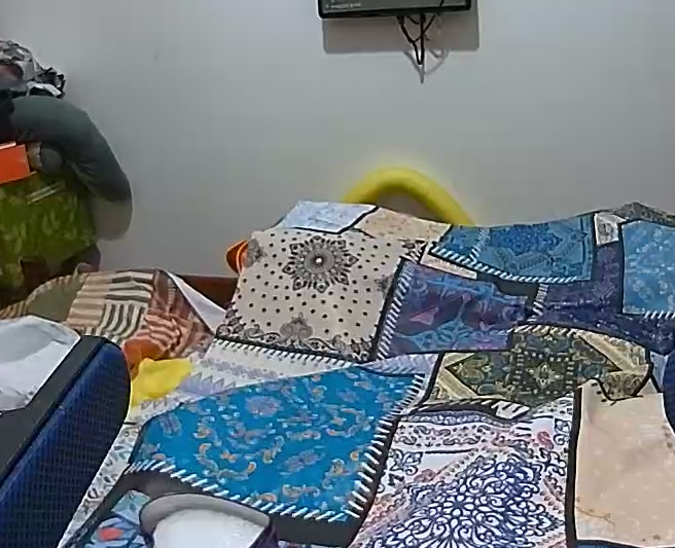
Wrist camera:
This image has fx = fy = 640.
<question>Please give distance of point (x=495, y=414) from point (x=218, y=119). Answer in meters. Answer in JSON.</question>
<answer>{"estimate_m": 1.44}</answer>
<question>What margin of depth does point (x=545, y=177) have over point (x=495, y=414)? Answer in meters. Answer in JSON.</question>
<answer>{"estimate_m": 1.05}</answer>
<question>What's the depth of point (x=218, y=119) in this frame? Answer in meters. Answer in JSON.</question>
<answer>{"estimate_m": 1.79}</answer>
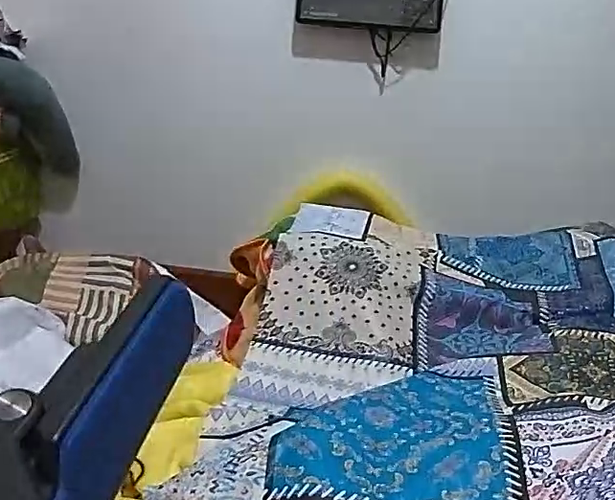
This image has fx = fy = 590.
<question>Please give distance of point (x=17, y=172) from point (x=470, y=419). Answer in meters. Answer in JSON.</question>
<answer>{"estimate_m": 1.53}</answer>
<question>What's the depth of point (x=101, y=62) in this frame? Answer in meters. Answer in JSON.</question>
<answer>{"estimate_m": 1.67}</answer>
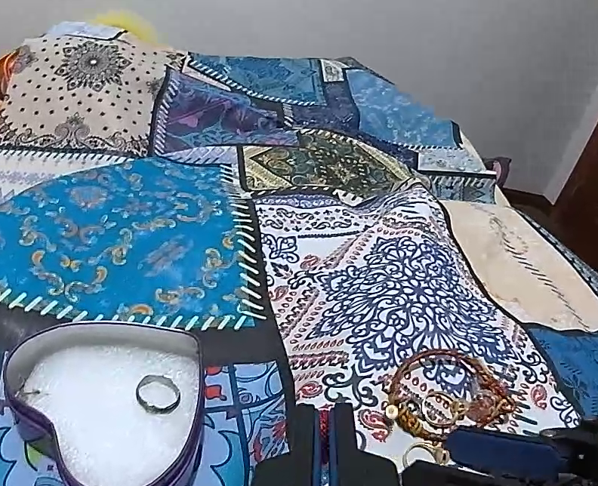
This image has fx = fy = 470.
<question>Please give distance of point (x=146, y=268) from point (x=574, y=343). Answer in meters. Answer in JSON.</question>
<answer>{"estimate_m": 0.31}</answer>
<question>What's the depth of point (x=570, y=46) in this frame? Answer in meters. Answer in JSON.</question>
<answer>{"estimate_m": 1.67}</answer>
